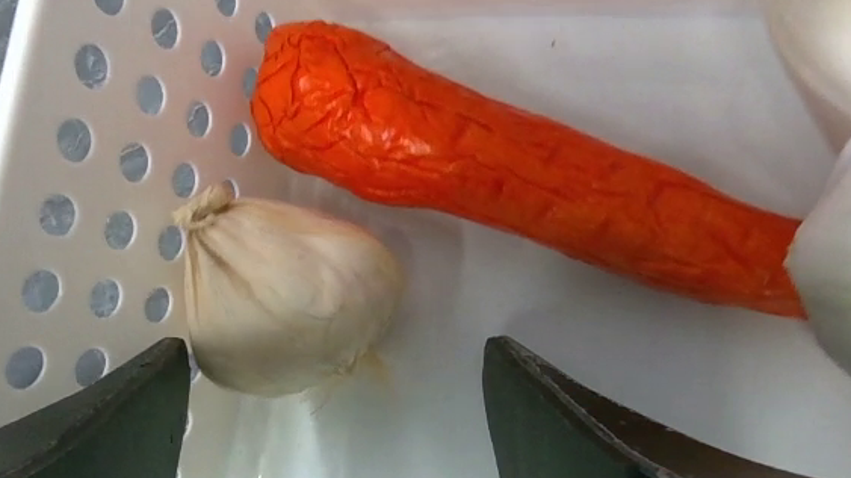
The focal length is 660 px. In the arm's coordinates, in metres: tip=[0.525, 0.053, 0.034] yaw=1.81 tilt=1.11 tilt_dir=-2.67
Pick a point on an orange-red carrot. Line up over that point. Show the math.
Orange-red carrot: at (522, 168)
Going straight down, the gripper lands at: (336, 349)
Error right in the image ≈ 0.044 m
Error up in the image ≈ 0.033 m
Image right, in the arm's axes = (cos(yaw), sin(yaw)) = (cos(1.81), sin(1.81)) = (-0.237, 0.972)
Image up, in the arm's axes = (-sin(yaw), cos(yaw)) = (-0.972, -0.237)
Move = error right × image right + error up × image up = 0.044 × (-0.237, 0.972) + 0.033 × (-0.972, -0.237) = (-0.043, 0.035) m
New position = tip + move = (0.525, 0.053) + (-0.043, 0.035) = (0.482, 0.088) m
Distance to move = √((-0.043)² + 0.035²) = 0.055 m
Lined up before moving (within 0.02 m)? 0.055 ≥ 0.02, so no
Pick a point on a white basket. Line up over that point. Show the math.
White basket: at (83, 138)
Going straight down, the gripper lands at: (336, 349)
Error right in the image ≈ -0.028 m
Error up in the image ≈ 0.037 m
Image right, in the arm's axes = (cos(yaw), sin(yaw)) = (cos(1.81), sin(1.81)) = (-0.237, 0.972)
Image up, in the arm's axes = (-sin(yaw), cos(yaw)) = (-0.972, -0.237)
Move = error right × image right + error up × image up = -0.028 × (-0.237, 0.972) + 0.037 × (-0.972, -0.237) = (-0.029, -0.036) m
New position = tip + move = (0.525, 0.053) + (-0.029, -0.036) = (0.496, 0.017) m
Distance to move = √((-0.029)² + (-0.036)²) = 0.046 m
Lined up before moving (within 0.02 m)? 0.046 ≥ 0.02, so no
